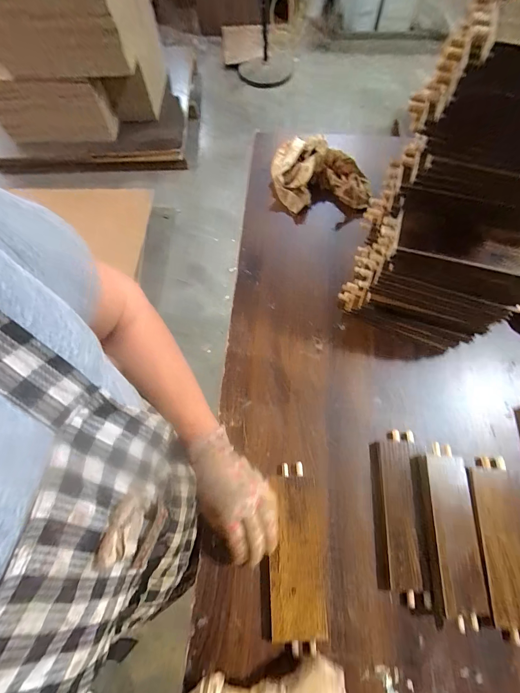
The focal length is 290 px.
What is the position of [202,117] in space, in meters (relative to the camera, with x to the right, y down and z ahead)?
(-0.322, -1.347, 1.843)

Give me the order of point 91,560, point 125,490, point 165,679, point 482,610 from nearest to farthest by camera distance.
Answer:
point 91,560
point 125,490
point 482,610
point 165,679

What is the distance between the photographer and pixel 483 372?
1.409 ft

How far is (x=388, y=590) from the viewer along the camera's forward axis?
0.331 metres

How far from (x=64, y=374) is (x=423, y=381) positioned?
0.454 metres

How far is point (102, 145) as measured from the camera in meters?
1.830

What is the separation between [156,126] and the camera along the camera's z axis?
1.933m

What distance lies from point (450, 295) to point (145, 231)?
1.719 m

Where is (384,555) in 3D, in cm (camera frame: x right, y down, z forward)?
(16.1, 26.8, 34.5)

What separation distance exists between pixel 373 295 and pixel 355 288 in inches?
2.19

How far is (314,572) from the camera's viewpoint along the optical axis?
13.39 inches

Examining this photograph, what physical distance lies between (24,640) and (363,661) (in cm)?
36.4

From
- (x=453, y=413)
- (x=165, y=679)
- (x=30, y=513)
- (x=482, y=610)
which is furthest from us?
(x=165, y=679)

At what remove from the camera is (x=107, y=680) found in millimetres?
852

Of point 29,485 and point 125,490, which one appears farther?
point 125,490

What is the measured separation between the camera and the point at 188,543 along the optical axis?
33.9 cm

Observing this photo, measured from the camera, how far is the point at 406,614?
32.1cm

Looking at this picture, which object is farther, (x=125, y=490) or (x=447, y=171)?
(x=447, y=171)

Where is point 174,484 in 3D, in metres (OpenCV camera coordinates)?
(-0.093, 0.157, 0.326)

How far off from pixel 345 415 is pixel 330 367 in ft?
0.262

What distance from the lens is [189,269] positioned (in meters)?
1.611

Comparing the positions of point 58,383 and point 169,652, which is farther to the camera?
point 169,652

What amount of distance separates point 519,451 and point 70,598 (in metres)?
0.535
